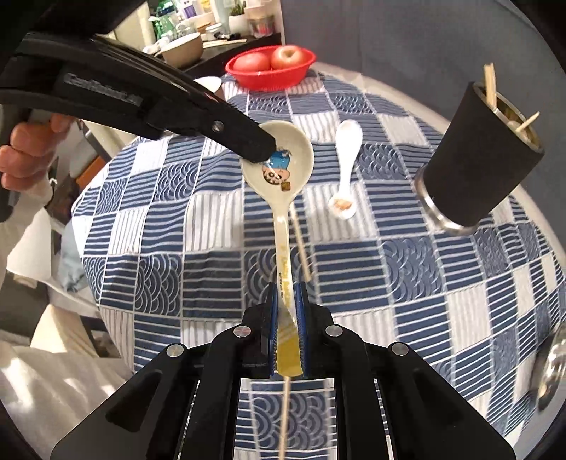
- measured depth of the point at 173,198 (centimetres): 26.4
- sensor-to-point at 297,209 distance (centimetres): 23.9
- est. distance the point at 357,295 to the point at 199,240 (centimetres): 18.0
